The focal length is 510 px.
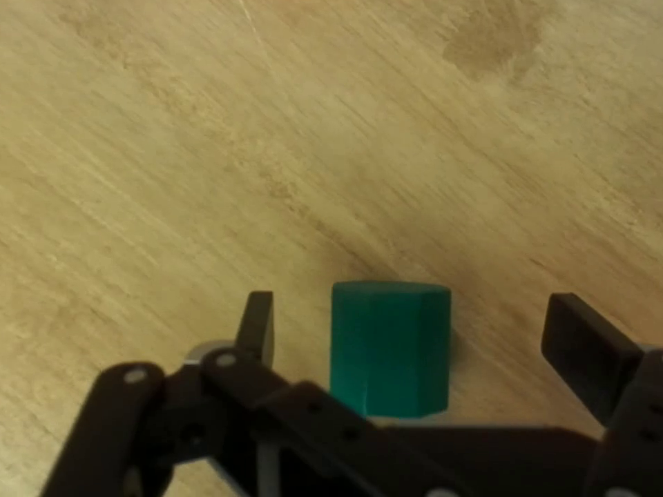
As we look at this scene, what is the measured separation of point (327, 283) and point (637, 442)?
116mm

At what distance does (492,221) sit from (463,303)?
0.101 feet

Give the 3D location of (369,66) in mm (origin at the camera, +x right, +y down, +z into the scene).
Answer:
(13, -66, 185)

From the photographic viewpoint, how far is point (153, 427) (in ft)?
0.329

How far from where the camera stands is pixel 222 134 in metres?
0.188

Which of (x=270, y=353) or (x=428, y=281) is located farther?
(x=428, y=281)

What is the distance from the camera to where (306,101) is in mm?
186

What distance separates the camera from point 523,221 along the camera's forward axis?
182mm

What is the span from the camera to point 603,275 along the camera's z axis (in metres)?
0.181

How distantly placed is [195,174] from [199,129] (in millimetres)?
17

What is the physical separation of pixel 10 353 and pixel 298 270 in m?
0.117

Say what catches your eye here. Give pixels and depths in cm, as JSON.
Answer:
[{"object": "green block", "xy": [389, 352], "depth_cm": 14.8}]

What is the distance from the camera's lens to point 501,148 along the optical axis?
18.3 cm

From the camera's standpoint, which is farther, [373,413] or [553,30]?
[553,30]

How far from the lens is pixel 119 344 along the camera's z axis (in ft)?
0.624

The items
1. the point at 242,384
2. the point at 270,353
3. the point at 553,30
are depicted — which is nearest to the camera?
the point at 242,384

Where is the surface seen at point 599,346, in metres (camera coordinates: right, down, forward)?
(0.068, 0.025, 0.132)

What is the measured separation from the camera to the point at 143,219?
189 mm
